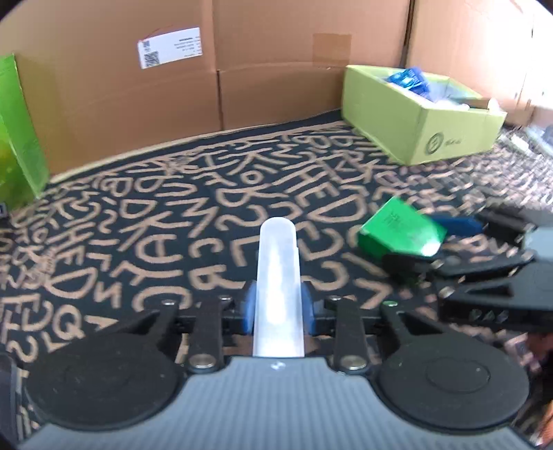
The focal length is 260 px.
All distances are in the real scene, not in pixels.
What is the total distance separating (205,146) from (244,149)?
5.5 cm

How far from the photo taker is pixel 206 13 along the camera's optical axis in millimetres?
230

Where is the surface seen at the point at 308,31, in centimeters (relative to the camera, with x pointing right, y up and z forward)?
(4.4, 27.4, 28.9)

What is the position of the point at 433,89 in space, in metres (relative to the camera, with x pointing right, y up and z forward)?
(0.315, 0.274, 0.399)

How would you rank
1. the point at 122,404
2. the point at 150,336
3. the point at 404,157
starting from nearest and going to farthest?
the point at 122,404
the point at 150,336
the point at 404,157

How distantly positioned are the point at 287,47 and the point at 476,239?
0.339 metres

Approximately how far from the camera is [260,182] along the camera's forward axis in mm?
259

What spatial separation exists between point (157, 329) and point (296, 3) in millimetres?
383

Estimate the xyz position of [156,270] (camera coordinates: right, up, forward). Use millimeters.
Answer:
(-93, -35, 179)

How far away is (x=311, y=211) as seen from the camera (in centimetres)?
23.1

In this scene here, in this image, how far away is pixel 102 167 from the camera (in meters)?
0.286

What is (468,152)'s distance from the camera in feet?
1.091

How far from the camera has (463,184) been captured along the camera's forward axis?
0.913 feet

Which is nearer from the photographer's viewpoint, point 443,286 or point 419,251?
point 443,286

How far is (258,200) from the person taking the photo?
0.787 ft

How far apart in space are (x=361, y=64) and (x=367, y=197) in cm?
26.4

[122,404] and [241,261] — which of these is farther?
[241,261]

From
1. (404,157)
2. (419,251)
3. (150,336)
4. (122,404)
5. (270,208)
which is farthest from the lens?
(404,157)

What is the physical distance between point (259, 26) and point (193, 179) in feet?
0.728

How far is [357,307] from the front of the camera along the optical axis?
0.307ft

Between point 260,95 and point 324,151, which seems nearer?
point 324,151

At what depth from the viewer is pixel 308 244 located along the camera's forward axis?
0.203 meters

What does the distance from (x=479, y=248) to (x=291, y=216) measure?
7.69 inches
